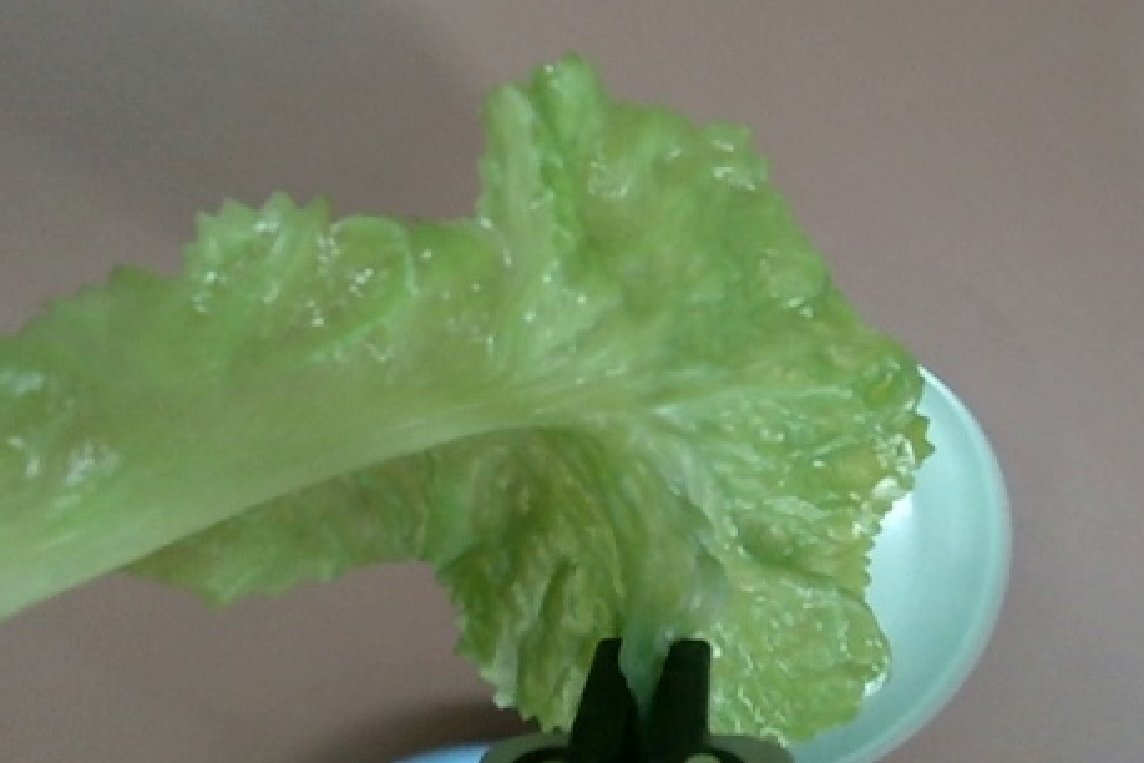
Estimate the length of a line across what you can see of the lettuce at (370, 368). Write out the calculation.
Physical size ≈ 13.3 cm
Edge pixels: (26, 328), (922, 434)
Size in pixels = sqrt((922 - 26)^2 + (434 - 328)^2) = 902 px
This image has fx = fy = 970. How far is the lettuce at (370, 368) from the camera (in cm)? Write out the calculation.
Depth = focal length * physical size / size in pixels = 970 * 13.3 / 902 = 14.3 cm
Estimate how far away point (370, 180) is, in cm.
33.9
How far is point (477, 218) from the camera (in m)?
0.141
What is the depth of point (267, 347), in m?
0.126
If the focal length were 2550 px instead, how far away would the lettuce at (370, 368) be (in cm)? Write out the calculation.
Depth = focal length * physical size / size in pixels = 2550 * 13.3 / 902 = 37.6 cm
